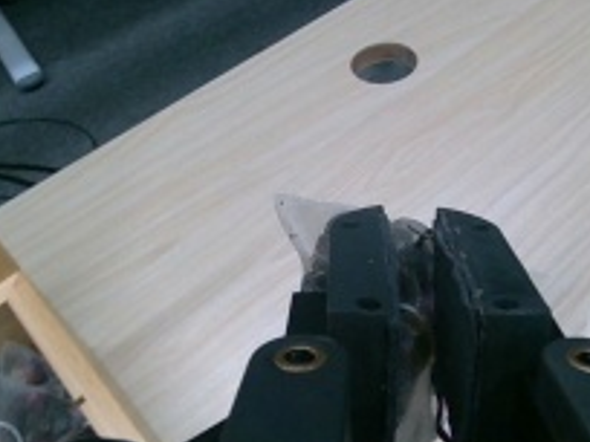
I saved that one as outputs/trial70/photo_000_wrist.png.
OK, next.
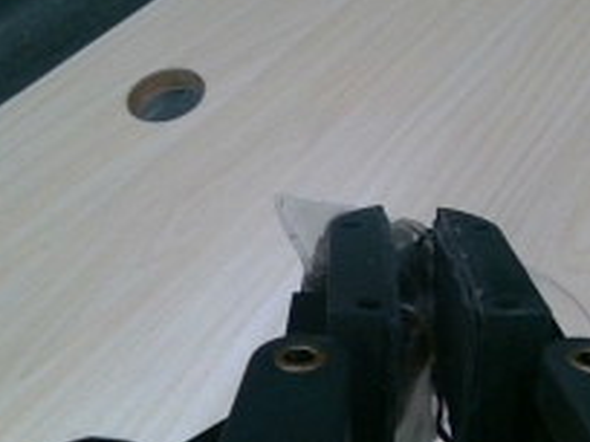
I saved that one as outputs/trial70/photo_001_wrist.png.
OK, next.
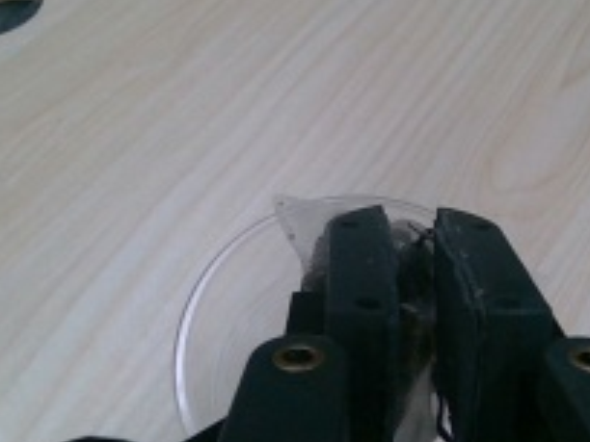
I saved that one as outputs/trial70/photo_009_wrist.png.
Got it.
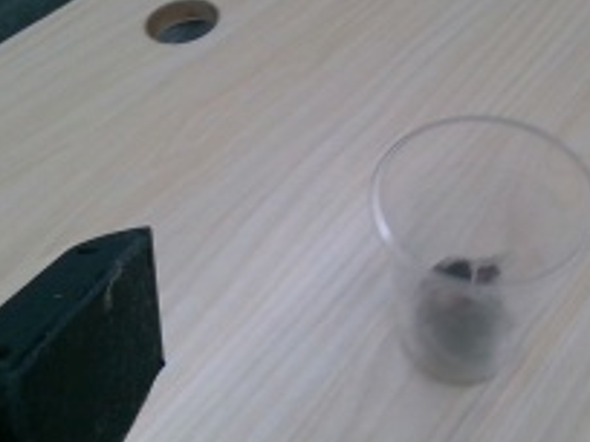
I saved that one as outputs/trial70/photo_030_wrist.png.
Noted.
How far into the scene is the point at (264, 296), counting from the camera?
I'd estimate 29.2 cm.
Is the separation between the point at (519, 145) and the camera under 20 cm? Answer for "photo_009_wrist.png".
no
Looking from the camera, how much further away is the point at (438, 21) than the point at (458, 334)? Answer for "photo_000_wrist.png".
40.7 cm, approximately.
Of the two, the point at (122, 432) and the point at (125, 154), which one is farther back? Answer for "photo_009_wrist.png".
The point at (125, 154), I'd say.
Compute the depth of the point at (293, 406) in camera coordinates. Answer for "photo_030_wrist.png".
The depth is 25.9 cm.
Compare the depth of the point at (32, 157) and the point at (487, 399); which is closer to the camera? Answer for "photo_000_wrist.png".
the point at (487, 399)
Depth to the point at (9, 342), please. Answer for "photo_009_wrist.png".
Depth: 22.9 cm.
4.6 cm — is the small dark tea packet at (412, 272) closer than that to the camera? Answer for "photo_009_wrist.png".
no
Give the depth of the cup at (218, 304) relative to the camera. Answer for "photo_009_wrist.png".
Roughly 23.1 cm from the viewpoint.
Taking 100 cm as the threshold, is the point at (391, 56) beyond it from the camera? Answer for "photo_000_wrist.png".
no
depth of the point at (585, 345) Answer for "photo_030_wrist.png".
It's 25.6 cm away.
